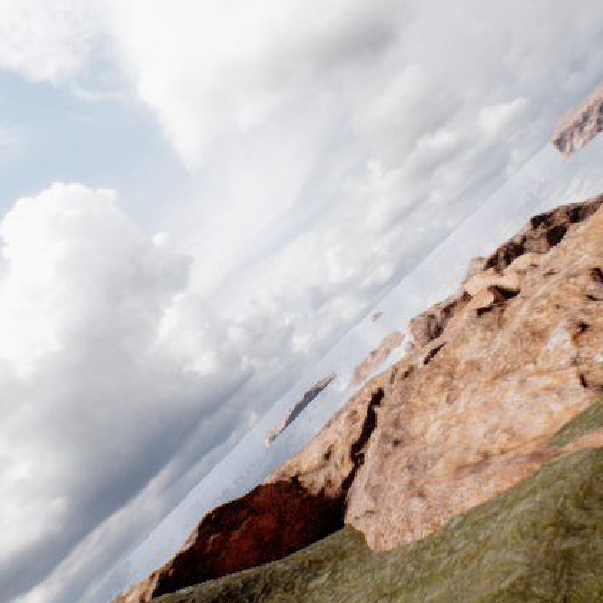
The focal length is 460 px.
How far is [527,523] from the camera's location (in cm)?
1469

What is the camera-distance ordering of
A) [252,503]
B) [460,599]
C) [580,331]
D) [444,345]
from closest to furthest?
1. [460,599]
2. [580,331]
3. [252,503]
4. [444,345]

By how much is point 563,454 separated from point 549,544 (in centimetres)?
646

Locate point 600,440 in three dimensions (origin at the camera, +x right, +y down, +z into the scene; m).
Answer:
(11.39, 5.23, 16.94)

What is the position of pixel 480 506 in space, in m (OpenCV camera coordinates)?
(8.04, 9.02, 20.47)

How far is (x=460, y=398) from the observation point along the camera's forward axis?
1356 inches

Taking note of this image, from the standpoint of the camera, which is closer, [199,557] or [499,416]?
[499,416]

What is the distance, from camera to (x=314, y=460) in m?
64.6

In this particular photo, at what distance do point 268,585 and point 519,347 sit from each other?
22.9 m

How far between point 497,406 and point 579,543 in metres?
17.4

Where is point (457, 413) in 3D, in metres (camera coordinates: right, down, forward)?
(11.42, 7.99, 32.96)

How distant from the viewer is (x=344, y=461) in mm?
55923

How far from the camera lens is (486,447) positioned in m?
26.3

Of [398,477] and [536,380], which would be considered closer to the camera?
[536,380]

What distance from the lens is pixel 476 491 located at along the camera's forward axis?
71.4ft

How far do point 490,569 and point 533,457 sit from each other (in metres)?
7.93

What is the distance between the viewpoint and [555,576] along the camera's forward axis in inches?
464

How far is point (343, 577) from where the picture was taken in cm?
2549

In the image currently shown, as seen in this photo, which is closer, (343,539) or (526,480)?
(526,480)

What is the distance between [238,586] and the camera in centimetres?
2968

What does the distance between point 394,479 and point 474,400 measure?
7877 mm

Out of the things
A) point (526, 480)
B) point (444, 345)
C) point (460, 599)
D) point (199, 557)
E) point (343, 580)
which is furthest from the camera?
point (444, 345)

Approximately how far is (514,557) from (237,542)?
34.1m
